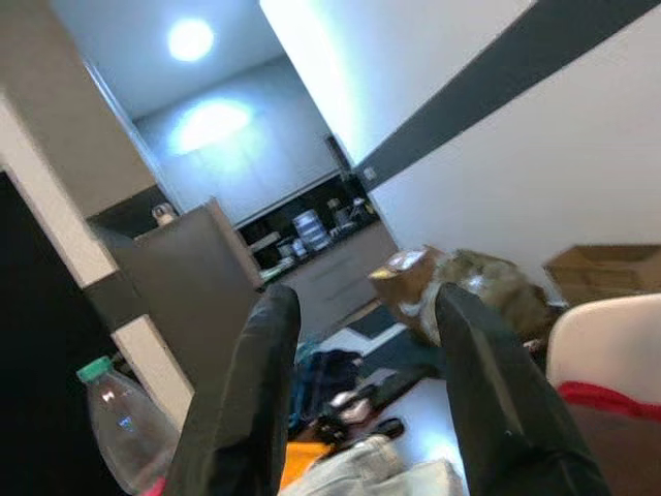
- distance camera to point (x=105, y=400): 49cm
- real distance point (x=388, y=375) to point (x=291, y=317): 63cm
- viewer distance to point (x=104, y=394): 49cm
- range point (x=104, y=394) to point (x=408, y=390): 41cm
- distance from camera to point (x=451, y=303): 9cm
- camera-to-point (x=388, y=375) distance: 68cm
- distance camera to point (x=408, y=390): 63cm
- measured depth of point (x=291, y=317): 9cm
